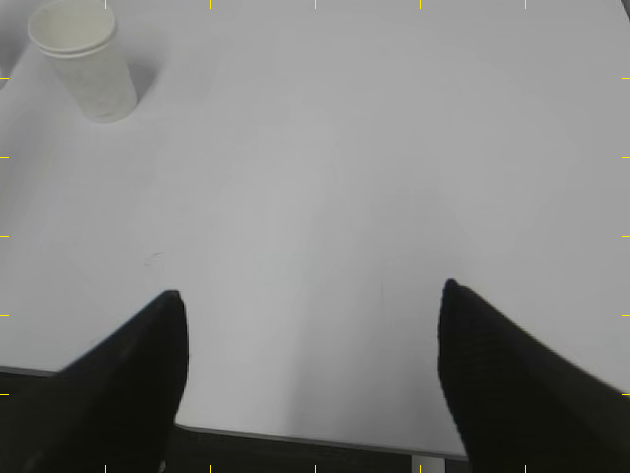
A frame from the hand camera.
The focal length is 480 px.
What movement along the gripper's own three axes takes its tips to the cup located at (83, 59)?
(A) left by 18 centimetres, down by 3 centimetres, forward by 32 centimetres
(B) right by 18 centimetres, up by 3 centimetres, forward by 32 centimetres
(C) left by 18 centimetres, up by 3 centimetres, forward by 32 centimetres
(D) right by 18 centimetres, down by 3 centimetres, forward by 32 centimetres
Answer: (C)
